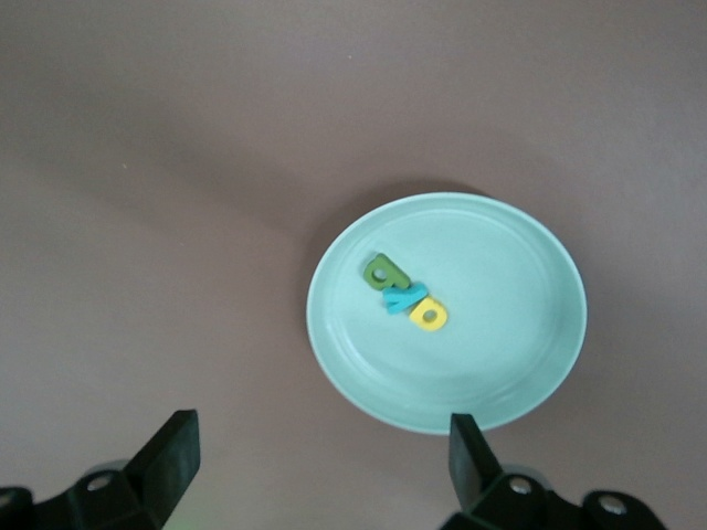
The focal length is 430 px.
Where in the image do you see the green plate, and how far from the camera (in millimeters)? [497, 364], 337 mm
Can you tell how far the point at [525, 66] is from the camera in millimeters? 264 mm.
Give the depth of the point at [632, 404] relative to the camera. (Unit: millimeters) 340 mm.
